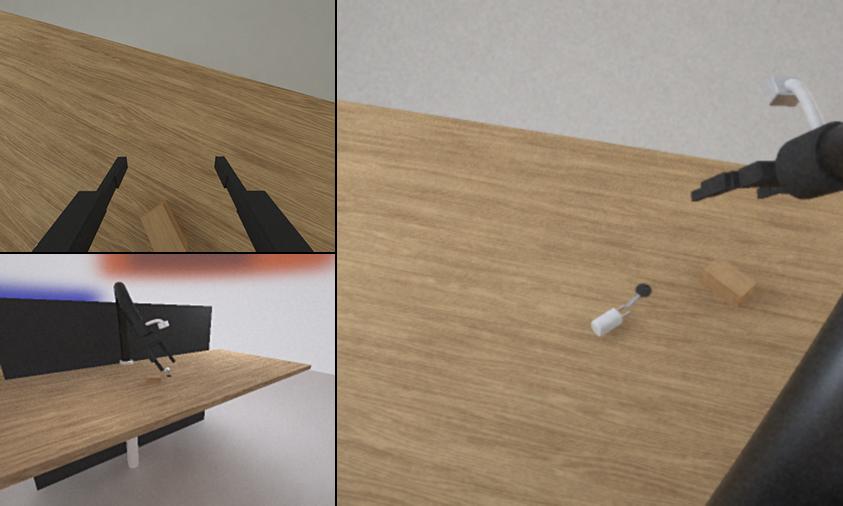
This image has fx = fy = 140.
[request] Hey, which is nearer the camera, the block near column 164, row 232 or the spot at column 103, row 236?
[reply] block near column 164, row 232
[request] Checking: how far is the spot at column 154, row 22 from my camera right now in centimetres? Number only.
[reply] 162.1
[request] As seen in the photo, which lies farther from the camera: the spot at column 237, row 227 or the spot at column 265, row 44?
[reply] spot at column 265, row 44
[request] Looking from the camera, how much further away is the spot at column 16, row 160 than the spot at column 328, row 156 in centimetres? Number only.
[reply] 8.4
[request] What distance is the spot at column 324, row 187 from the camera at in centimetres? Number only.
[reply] 21.5
